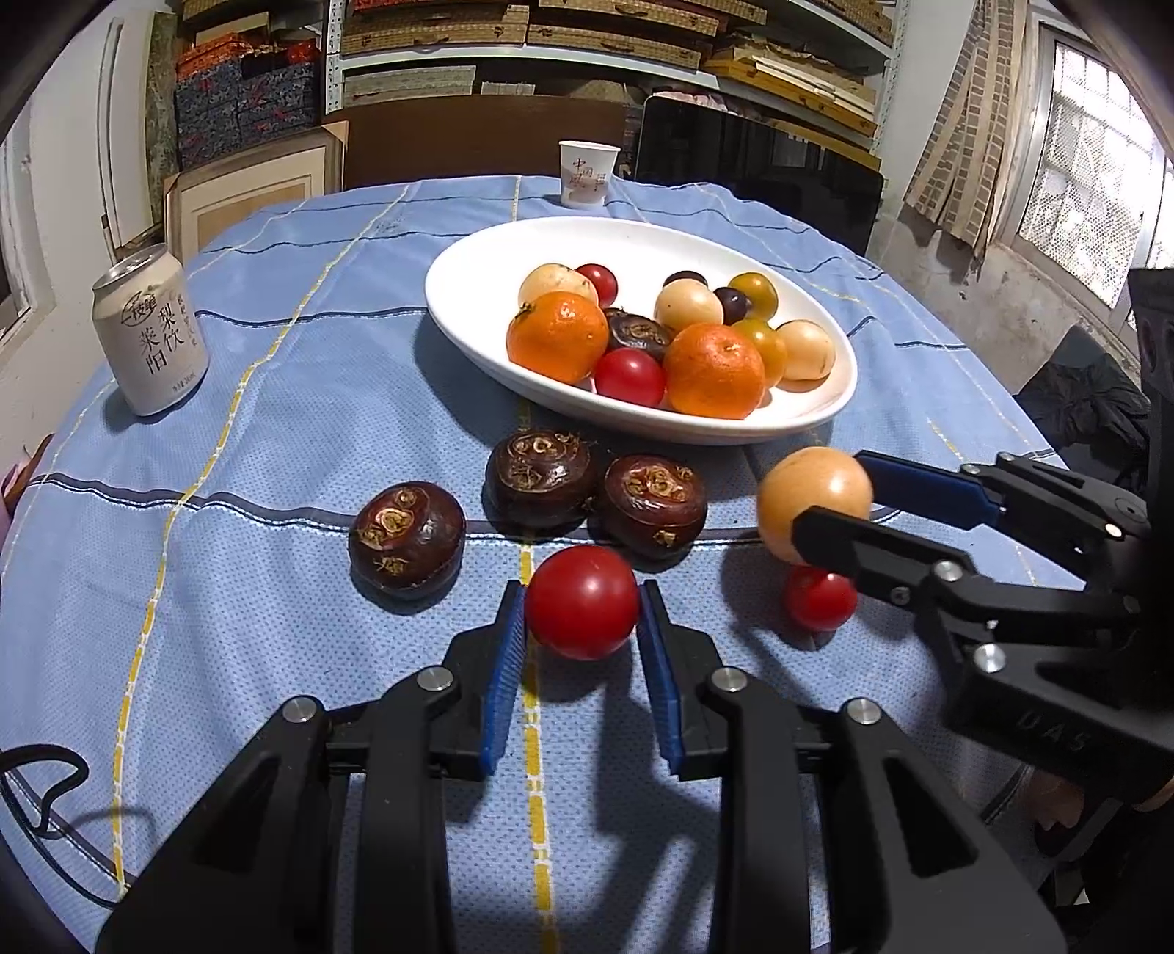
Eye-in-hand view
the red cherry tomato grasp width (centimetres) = 2.9
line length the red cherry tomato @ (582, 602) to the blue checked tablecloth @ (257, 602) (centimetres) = 11.4
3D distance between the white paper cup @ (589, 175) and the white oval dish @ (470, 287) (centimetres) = 31.4
